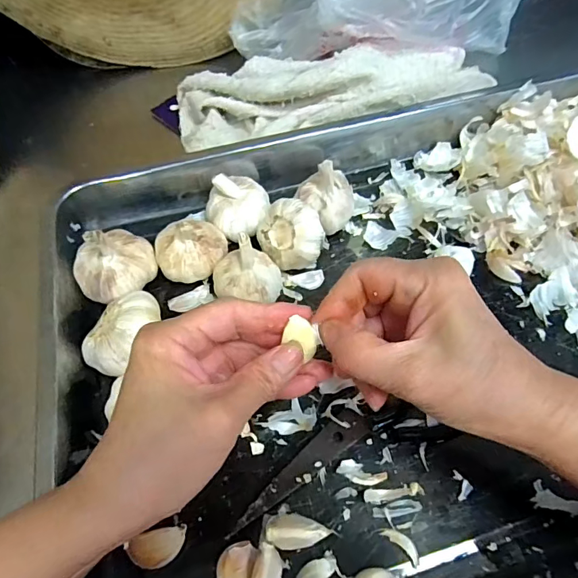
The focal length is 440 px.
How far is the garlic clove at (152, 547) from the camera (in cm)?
26.6
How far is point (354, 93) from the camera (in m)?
0.44
